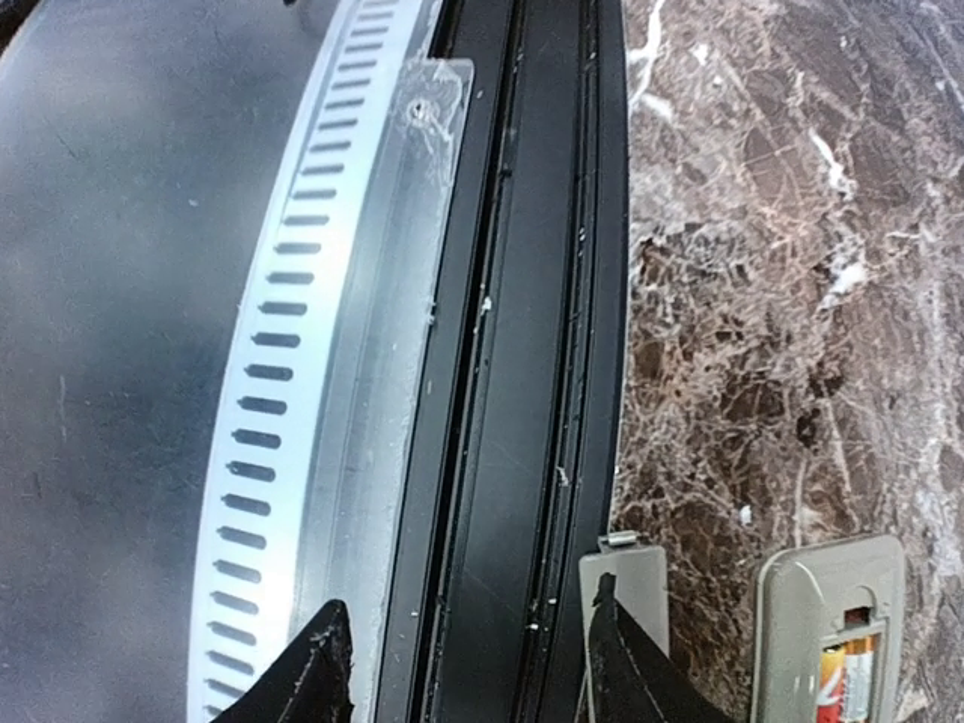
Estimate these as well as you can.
Counting only the direction the gripper points, the perforated white strip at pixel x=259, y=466 is ahead of the jaw tips by 60 millimetres.
The lateral move that lines the hand up with the perforated white strip is 66 millimetres left.
